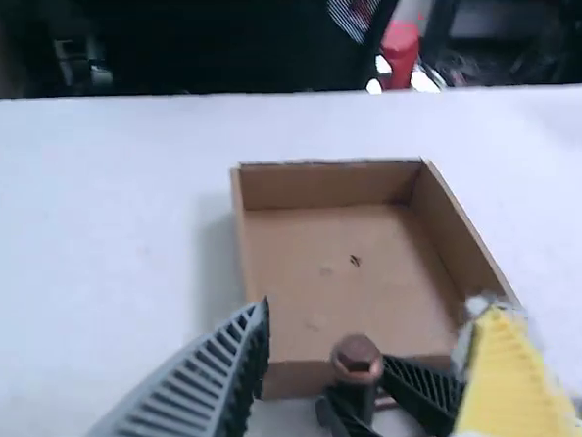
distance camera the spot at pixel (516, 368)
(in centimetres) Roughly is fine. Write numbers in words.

Ten centimetres

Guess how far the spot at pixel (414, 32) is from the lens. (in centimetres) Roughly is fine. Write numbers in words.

One hundred thirty-six centimetres

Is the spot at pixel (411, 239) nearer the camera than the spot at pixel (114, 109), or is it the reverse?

The spot at pixel (411, 239)

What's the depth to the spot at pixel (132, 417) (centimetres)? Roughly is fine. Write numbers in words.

Eight centimetres

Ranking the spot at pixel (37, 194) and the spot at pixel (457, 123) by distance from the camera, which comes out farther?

The spot at pixel (457, 123)

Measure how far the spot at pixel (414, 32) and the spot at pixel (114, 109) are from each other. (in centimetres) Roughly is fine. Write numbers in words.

One hundred eighteen centimetres

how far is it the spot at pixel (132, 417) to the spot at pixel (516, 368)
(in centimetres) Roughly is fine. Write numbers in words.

Eight centimetres

